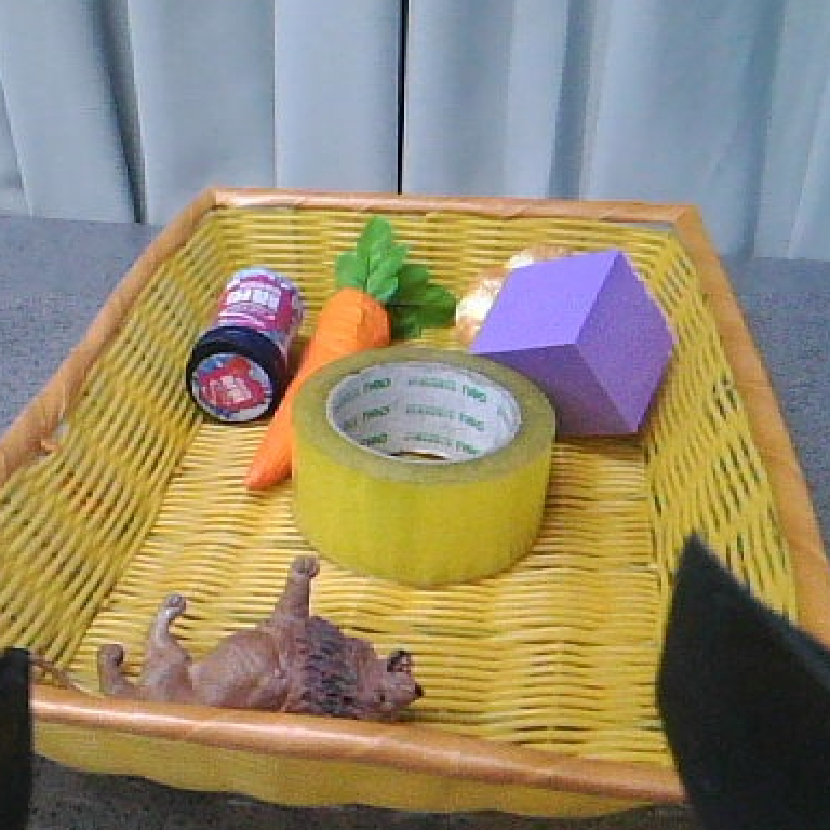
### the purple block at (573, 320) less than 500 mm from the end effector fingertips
yes

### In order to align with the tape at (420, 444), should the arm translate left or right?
right

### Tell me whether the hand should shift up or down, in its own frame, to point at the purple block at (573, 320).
down

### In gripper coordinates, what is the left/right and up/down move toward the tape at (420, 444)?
right 4.4 cm, then down 13.6 cm

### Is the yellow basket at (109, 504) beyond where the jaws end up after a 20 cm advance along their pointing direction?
yes

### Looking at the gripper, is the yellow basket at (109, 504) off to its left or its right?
left

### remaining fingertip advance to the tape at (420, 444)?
35.7 cm

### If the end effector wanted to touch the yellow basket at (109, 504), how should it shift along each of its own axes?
left 9.2 cm, then down 14.0 cm, then forward 30.2 cm

